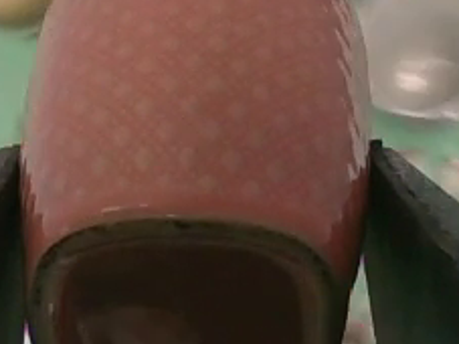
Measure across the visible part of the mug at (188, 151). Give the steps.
Physical size ≈ 5.2 cm
Endpoints: (23, 144), (367, 160)
Size in pixels = √((367 − 23)² + (160 − 144)²) = 344 px
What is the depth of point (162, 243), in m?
0.10
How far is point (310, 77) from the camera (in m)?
0.12
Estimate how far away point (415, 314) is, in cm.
9.7
